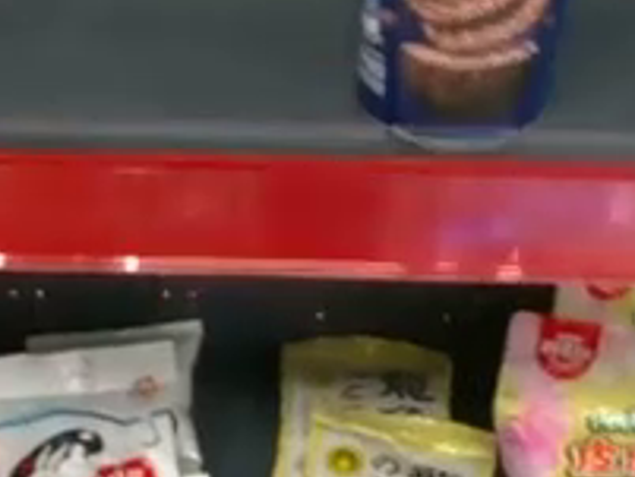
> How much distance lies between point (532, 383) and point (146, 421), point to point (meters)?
Around 0.266 m.
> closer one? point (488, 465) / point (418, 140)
Point (418, 140).
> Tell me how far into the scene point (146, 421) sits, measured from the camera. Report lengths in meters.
Around 0.704 m.
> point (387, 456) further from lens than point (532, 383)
Yes.
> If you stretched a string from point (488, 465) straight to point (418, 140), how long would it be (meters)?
Around 0.423 m.
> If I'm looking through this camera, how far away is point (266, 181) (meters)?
Around 0.343 m.
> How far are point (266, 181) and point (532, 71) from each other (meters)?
Around 0.091 m.
